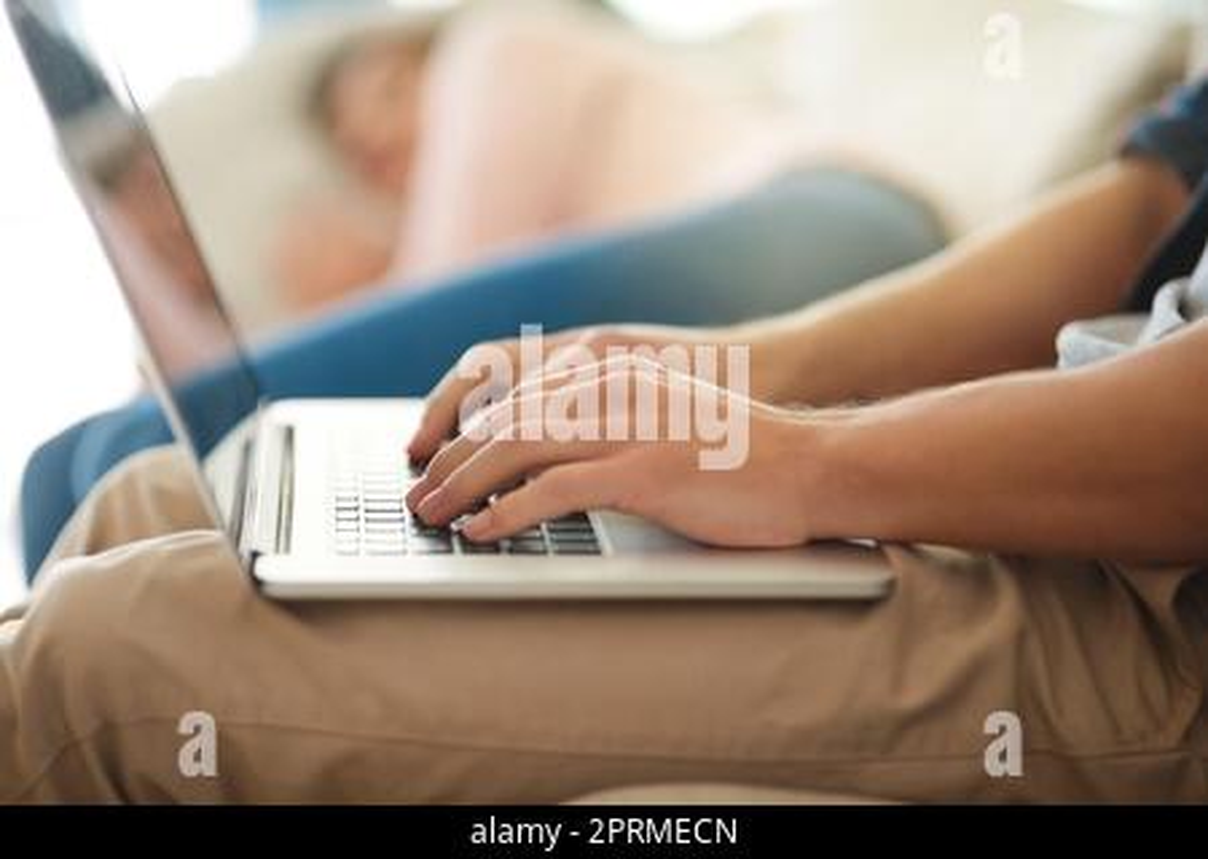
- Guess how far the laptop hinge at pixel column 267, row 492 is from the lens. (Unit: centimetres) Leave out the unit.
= 108.4
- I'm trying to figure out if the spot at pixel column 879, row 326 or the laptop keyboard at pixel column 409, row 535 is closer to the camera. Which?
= laptop keyboard at pixel column 409, row 535
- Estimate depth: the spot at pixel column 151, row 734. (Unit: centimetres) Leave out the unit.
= 96.7
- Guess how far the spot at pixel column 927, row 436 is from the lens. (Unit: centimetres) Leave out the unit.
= 102.2
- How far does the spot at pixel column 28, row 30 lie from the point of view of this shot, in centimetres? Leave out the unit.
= 103.7
